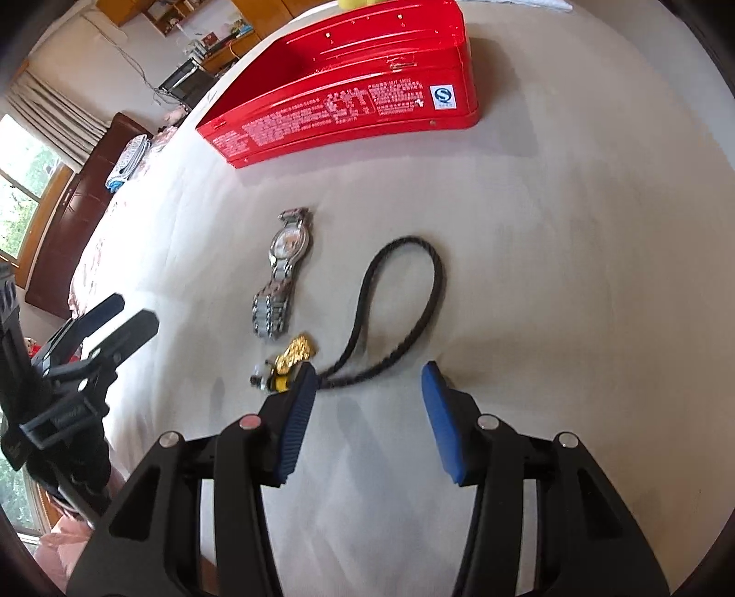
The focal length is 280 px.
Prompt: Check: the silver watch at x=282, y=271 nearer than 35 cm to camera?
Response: yes

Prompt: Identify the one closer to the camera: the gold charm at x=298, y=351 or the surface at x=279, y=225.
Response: the gold charm at x=298, y=351

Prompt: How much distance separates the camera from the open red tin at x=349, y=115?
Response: ~17.5 cm

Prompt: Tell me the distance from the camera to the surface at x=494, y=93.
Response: ~17.1 cm

